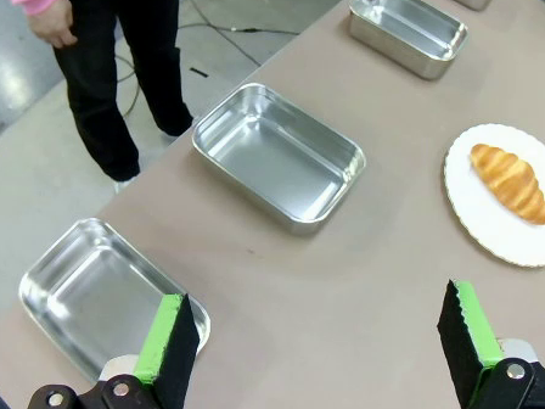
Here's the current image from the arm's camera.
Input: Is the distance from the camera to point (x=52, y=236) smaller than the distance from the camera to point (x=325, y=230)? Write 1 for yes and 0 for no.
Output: 0
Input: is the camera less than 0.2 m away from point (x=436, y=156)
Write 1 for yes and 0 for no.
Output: 0
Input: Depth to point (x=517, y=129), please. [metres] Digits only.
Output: 0.594
